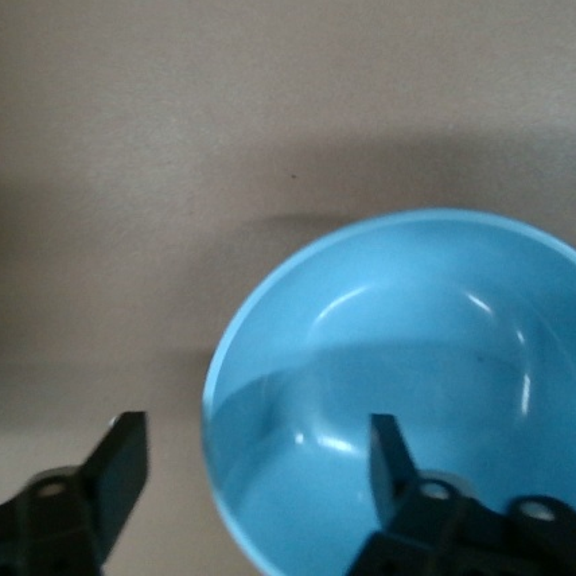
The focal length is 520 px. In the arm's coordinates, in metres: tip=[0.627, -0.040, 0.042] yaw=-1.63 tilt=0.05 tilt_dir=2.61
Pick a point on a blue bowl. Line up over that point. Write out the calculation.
Blue bowl: at (460, 323)
Going straight down, the gripper lands at: (261, 429)
Gap right in the picture ≈ 0.073 m
Gap up in the picture ≈ 0.033 m
Picture right, in the arm's axes = (cos(yaw), sin(yaw)) = (cos(-1.63), sin(-1.63)) = (-0.059, -0.998)
Picture up, in the arm's axes = (-sin(yaw), cos(yaw)) = (0.998, -0.059)
Move = gap right × picture right + gap up × picture up = 0.073 × (-0.059, -0.998) + 0.033 × (0.998, -0.059) = (0.029, -0.075) m
New position = tip + move = (0.627, -0.040) + (0.029, -0.075) = (0.656, -0.115) m
Length of the move = √(0.029² + (-0.075)²) = 0.080 m
Lined up before moving (within 0.02 m)? 0.080 ≥ 0.02, so no
